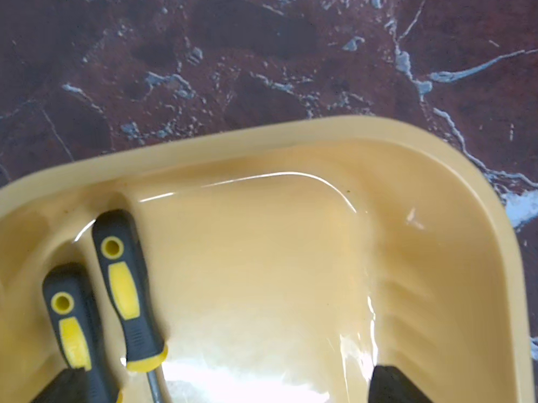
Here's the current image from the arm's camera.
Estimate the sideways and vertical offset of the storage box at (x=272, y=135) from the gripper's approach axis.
11 millimetres to the right, 55 millimetres up
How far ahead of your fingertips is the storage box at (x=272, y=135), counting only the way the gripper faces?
about 24 millimetres
